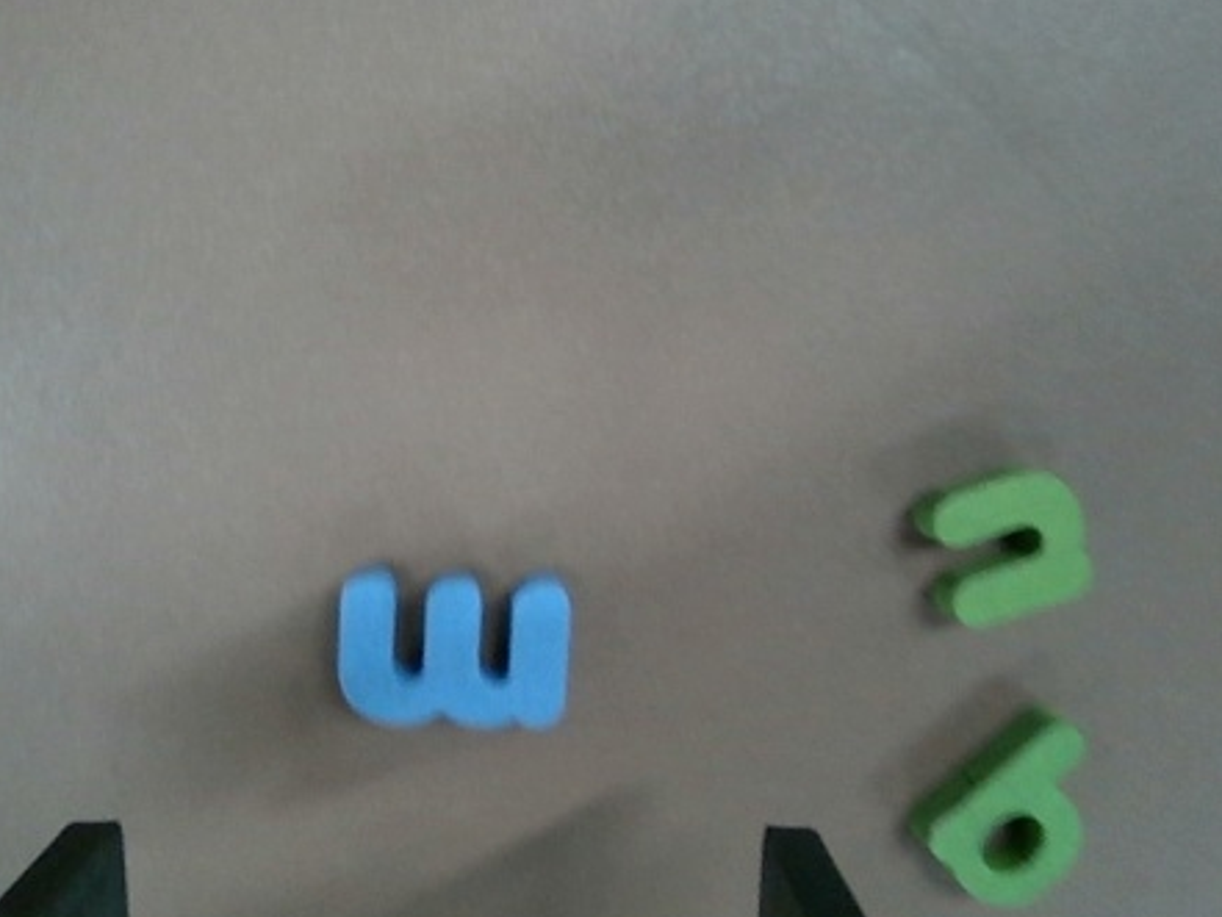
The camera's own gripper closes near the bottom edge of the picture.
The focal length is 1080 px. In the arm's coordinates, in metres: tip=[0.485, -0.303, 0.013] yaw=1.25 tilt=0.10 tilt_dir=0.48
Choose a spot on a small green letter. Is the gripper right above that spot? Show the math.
Small green letter: pixel (1004, 824)
Going straight down, the gripper lands at: (442, 826)
Error right in the picture ≈ 0.099 m
Error up in the picture ≈ -0.004 m
Picture right, in the arm's axes = (cos(yaw), sin(yaw)) = (cos(1.25), sin(1.25)) = (0.315, 0.949)
Picture up, in the arm's axes = (-sin(yaw), cos(yaw)) = (-0.949, 0.315)
Move = error right · picture right + error up · picture up = 0.099 · (0.315, 0.949) + (-0.004) · (-0.949, 0.315) = (0.035, 0.093) m
Goal = tip + move = (0.485, -0.303) + (0.035, 0.093) = (0.520, -0.210) m
Distance to move = √(0.035² + 0.093²) = 0.099 m
Lined up (within 0.02 m)? 0.099 ≥ 0.02, so no
